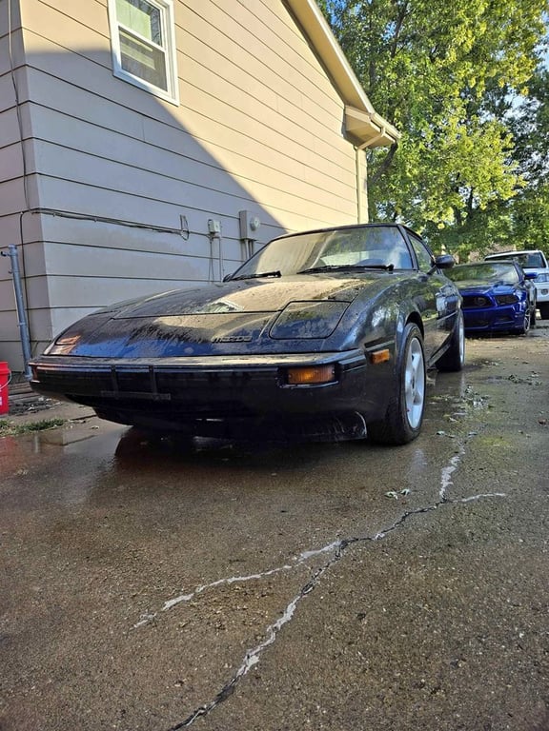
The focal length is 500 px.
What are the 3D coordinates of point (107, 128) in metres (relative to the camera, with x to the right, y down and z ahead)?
(-1.73, -2.46, 5.20)

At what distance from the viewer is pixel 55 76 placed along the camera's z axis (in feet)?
15.3

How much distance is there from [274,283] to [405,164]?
12.4 m

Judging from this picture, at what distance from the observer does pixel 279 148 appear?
808 cm

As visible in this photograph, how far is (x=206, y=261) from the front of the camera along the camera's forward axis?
6.68m

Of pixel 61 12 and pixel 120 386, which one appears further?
pixel 61 12

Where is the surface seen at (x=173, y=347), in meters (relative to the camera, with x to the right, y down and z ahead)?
(-0.48, -0.08, 2.40)

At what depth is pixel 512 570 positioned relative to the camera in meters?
1.59

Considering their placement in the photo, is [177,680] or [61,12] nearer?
[177,680]

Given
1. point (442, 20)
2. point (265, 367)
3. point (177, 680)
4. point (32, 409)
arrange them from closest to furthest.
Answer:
point (177, 680) → point (265, 367) → point (32, 409) → point (442, 20)

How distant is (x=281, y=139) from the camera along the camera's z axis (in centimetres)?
813

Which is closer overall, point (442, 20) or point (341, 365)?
point (341, 365)

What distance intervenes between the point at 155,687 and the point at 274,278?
2595 millimetres

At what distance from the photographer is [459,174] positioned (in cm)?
1430

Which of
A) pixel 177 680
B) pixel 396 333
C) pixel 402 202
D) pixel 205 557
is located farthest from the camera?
pixel 402 202

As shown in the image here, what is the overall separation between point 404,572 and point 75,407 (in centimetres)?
339

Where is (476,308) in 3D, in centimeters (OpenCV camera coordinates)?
(318, -90, 792)

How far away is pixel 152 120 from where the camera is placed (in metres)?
5.72

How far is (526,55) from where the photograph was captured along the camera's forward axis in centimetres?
1382

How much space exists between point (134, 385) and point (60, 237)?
3040mm

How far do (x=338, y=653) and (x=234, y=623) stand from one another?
0.30m

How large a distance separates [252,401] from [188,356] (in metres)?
0.38

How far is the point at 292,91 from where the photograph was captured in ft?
27.7
